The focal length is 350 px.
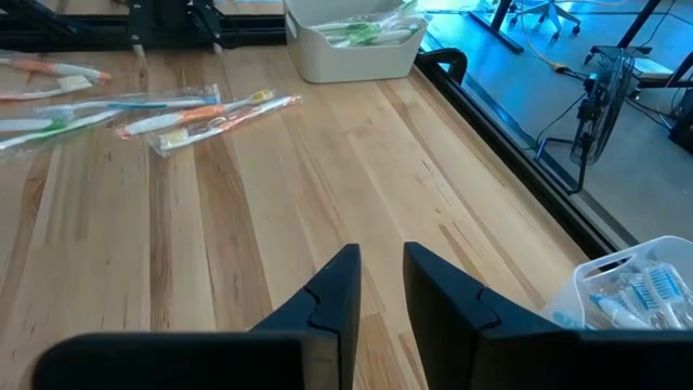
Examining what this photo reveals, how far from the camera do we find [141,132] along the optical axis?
1.280ft

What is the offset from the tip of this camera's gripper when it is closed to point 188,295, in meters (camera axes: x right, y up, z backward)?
(-0.141, -0.061, -0.167)

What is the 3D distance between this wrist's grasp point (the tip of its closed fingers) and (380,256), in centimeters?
22.2

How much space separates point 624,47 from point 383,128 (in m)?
3.45

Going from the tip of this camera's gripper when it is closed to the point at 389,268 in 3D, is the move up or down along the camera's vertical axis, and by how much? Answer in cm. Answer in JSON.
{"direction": "down", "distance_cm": 4.9}

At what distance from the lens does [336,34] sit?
0.53 meters

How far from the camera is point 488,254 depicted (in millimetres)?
347

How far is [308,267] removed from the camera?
30.9 cm

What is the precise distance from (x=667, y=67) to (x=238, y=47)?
11.406 ft

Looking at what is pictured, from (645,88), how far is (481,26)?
136.9 centimetres

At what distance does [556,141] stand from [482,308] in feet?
7.44

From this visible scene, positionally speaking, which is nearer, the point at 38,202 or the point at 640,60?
the point at 38,202

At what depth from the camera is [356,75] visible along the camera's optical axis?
1.709 ft

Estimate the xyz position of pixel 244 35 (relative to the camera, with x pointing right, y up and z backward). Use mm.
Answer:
(-172, 250, -547)

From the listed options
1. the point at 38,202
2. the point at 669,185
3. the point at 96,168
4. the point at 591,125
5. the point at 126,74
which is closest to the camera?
the point at 38,202

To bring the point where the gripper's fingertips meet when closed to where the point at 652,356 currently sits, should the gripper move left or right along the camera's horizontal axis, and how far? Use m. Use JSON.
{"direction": "right", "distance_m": 0.020}

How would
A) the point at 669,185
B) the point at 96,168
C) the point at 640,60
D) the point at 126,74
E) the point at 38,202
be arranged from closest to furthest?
the point at 38,202
the point at 96,168
the point at 126,74
the point at 669,185
the point at 640,60

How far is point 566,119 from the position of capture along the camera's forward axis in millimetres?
2195

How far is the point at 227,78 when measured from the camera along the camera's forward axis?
0.49 metres

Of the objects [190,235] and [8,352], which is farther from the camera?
[190,235]

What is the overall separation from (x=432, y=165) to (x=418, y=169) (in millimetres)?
21

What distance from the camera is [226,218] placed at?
330 millimetres

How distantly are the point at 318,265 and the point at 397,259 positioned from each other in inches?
2.92

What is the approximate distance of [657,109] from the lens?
2.43m

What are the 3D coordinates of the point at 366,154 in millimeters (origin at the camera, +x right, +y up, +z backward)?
(16, 48, -422)

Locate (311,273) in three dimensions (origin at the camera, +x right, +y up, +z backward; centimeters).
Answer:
(-3.7, -6.9, -30.5)

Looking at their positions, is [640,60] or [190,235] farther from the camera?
[640,60]
